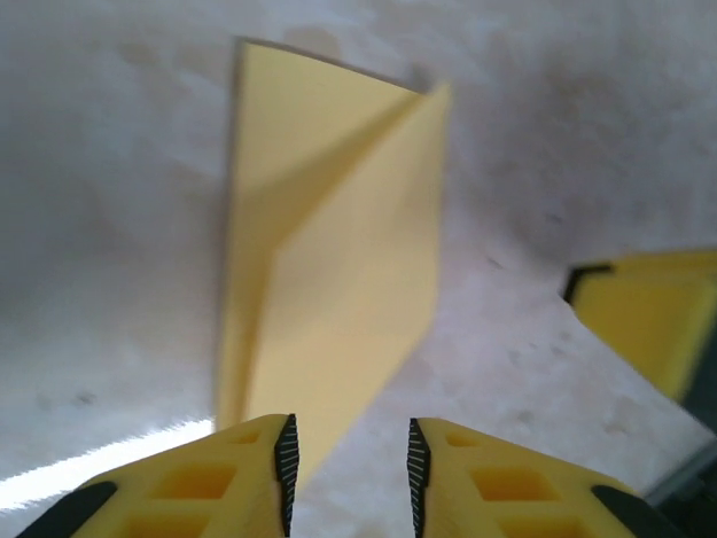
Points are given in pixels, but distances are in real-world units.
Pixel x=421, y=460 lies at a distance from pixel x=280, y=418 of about 28 millimeters.
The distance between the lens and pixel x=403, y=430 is 201 millimeters.
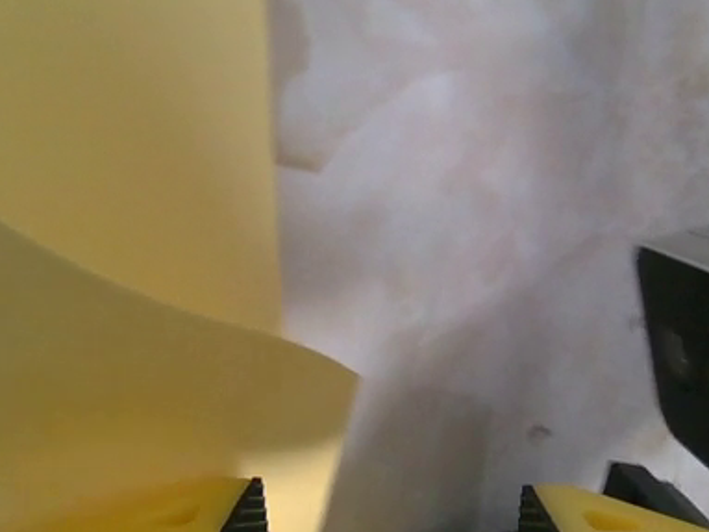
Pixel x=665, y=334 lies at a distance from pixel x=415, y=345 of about 49 millimeters.
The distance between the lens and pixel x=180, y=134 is 94 millimeters.
